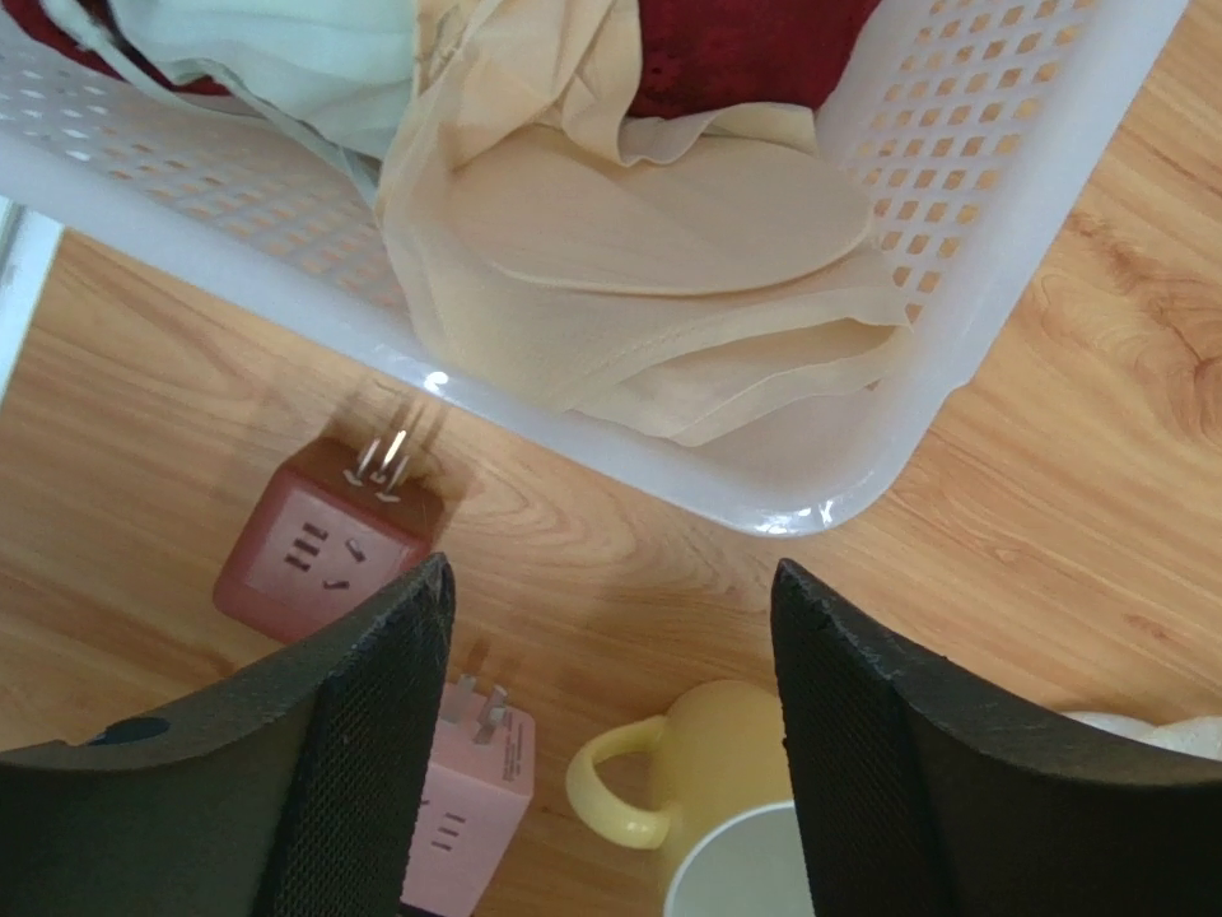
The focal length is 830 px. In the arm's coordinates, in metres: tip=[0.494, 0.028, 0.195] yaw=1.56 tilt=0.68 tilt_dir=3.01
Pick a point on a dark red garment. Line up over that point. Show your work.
Dark red garment: pixel (746, 47)
Where the gripper would land: (569, 424)
Offset right in the picture ~ 0.055 m
Offset up in the picture ~ 0.129 m
Picture right, in the arm's axes = (cos(yaw), sin(yaw)) = (cos(1.56), sin(1.56)) = (0.011, 1.000)
Picture up, in the arm's axes = (-sin(yaw), cos(yaw)) = (-1.000, 0.011)
Move = offset right * picture right + offset up * picture up = 0.055 * (0.011, 1.000) + 0.129 * (-1.000, 0.011) = (-0.128, 0.056) m
Goal = tip + move = (0.494, 0.028) + (-0.128, 0.056) = (0.366, 0.084) m
Length of the move = sqrt((-0.128)**2 + 0.056**2) = 0.140 m
Lined up before the move (within 0.02 m)? 0.140 >= 0.02, so no
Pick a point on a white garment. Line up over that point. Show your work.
White garment: pixel (307, 47)
Where the gripper would land: (569, 424)
Offset right in the picture ~ -0.075 m
Offset up in the picture ~ 0.116 m
Picture right, in the arm's axes = (cos(yaw), sin(yaw)) = (cos(1.56), sin(1.56)) = (0.011, 1.000)
Picture up, in the arm's axes = (-sin(yaw), cos(yaw)) = (-1.000, 0.011)
Move = offset right * picture right + offset up * picture up = -0.075 * (0.011, 1.000) + 0.116 * (-1.000, 0.011) = (-0.117, -0.074) m
Goal = tip + move = (0.494, 0.028) + (-0.117, -0.074) = (0.377, -0.046) m
Length of the move = sqrt((-0.117)**2 + (-0.074)**2) = 0.138 m
Lined up before the move (within 0.02 m)? 0.138 >= 0.02, so no
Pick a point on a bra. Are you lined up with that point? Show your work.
Bra: pixel (649, 247)
Where the gripper would land: (569, 424)
Offset right in the picture ~ 0.017 m
Offset up in the picture ~ 0.062 m
Picture right, in the arm's axes = (cos(yaw), sin(yaw)) = (cos(1.56), sin(1.56)) = (0.011, 1.000)
Picture up, in the arm's axes = (-sin(yaw), cos(yaw)) = (-1.000, 0.011)
Move = offset right * picture right + offset up * picture up = 0.017 * (0.011, 1.000) + 0.062 * (-1.000, 0.011) = (-0.062, 0.018) m
Goal = tip + move = (0.494, 0.028) + (-0.062, 0.018) = (0.432, 0.046) m
Length of the move = sqrt((-0.062)**2 + 0.018**2) = 0.065 m
Lined up (within 0.02 m)? 0.065 >= 0.02, so no
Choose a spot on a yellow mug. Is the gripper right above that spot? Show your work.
Yellow mug: pixel (688, 794)
Where the gripper would land: (569, 424)
Offset right in the picture ~ 0.036 m
Offset up in the picture ~ -0.115 m
Picture right, in the arm's axes = (cos(yaw), sin(yaw)) = (cos(1.56), sin(1.56)) = (0.011, 1.000)
Picture up, in the arm's axes = (-sin(yaw), cos(yaw)) = (-1.000, 0.011)
Move = offset right * picture right + offset up * picture up = 0.036 * (0.011, 1.000) + (-0.115) * (-1.000, 0.011) = (0.115, 0.035) m
Goal = tip + move = (0.494, 0.028) + (0.115, 0.035) = (0.609, 0.063) m
Length of the move = sqrt(0.115**2 + 0.035**2) = 0.120 m
Lined up (within 0.02 m)? 0.120 >= 0.02, so no
